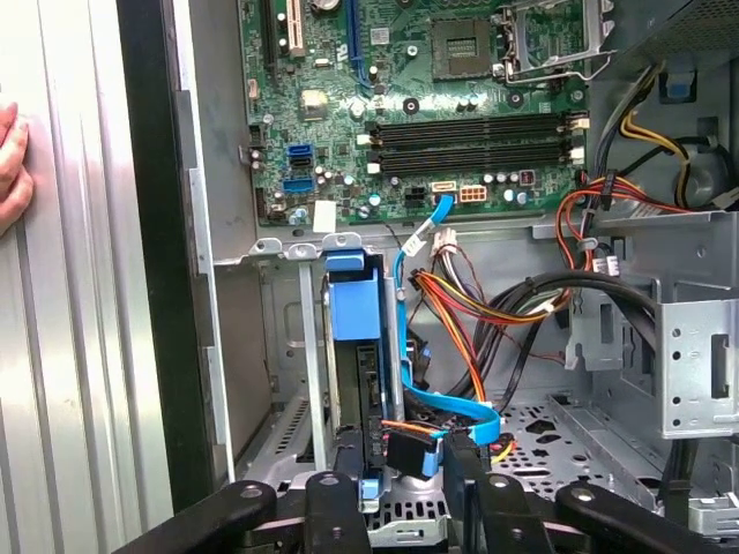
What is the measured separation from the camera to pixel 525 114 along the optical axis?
331 mm

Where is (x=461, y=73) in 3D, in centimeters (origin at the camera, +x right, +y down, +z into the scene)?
(6.7, -15.3, 33.2)

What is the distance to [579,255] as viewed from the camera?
0.329m

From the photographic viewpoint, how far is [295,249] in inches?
8.10

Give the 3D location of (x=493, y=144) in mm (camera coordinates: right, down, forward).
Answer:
(92, -102, 335)

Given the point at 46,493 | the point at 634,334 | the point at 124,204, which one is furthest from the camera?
the point at 46,493

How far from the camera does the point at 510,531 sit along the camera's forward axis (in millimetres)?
85

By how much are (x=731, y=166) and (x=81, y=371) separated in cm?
54.3

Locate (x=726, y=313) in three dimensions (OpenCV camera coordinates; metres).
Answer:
(0.156, 0.013, 0.196)

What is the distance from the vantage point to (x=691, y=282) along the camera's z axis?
228 mm

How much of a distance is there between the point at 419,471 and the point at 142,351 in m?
0.287

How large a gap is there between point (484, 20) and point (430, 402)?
27.1 centimetres

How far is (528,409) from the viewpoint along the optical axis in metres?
0.354

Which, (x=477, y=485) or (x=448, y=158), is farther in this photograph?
(x=448, y=158)

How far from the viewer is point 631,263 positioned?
0.286 m

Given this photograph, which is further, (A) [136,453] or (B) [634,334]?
(A) [136,453]

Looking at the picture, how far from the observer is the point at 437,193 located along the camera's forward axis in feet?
1.114

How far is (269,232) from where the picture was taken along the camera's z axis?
0.359 m

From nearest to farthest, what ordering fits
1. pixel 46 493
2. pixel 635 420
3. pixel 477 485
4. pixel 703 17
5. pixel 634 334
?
pixel 477 485, pixel 703 17, pixel 635 420, pixel 634 334, pixel 46 493

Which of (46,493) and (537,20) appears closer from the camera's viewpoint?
(537,20)

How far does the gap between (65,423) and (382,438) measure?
33.0 cm

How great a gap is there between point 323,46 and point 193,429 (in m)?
0.279

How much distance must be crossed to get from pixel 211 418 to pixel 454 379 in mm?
217
